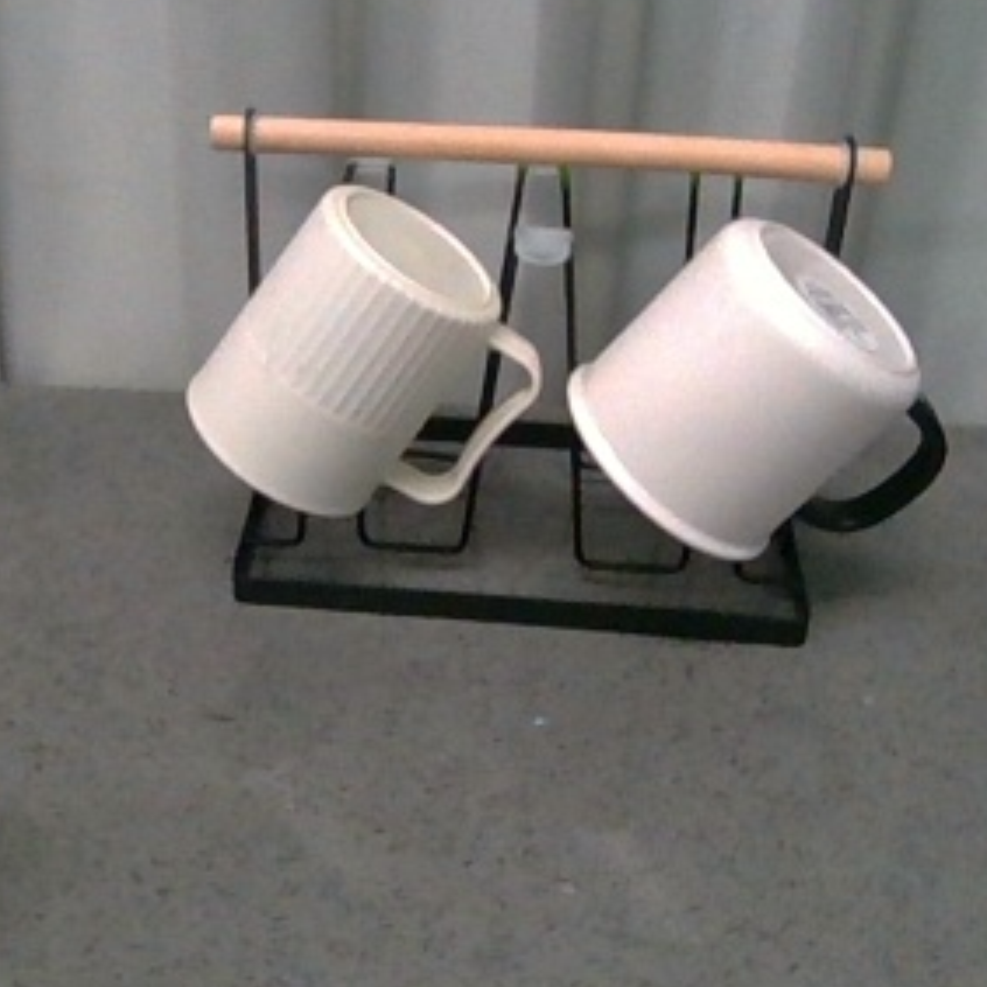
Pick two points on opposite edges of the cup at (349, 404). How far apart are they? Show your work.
True span ≈ 11.4 cm
Edge pixels: (277, 502), (464, 249)
Apparent span = sqrt((464 - 277)^2 + (502 - 249)^2) = 315 px
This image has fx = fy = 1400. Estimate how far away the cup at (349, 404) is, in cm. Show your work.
Depth = focal length * true span / apparent span = 1400 * 11.4 / 315 = 50.7 cm
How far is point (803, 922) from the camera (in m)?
0.424
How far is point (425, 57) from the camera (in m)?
0.628
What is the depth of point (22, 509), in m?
0.617
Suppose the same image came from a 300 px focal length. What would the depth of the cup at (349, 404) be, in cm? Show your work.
Depth = focal length * true span / apparent span = 300 * 11.4 / 315 = 10.9 cm
